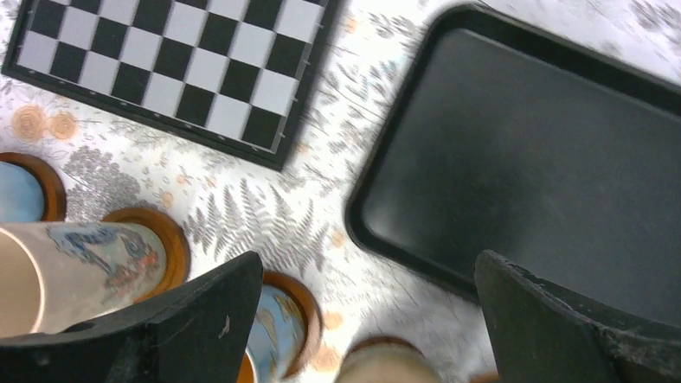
Is the gripper going to be short of the black tray located at (551, 160) even after moving 0.07 meters in the direction it points? (Y/N)
Y
how far to the blue cup located at (22, 194) from the fingertips
0.412 meters
So is the beige cup located at (388, 382) left of the fingers, or right of them?
Right
Would the gripper have to move left or right to meet the black tray located at (551, 160)?
Right
